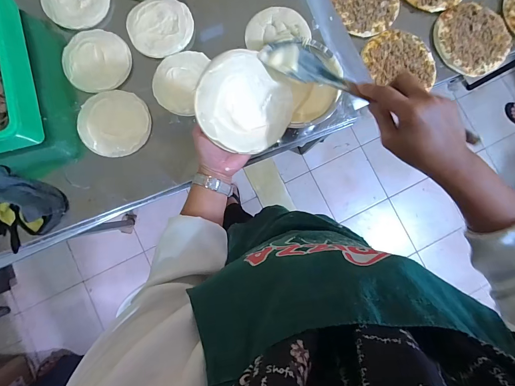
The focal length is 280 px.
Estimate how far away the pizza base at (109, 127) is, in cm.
61.8
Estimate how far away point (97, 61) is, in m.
0.627
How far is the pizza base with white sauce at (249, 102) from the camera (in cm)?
41.7
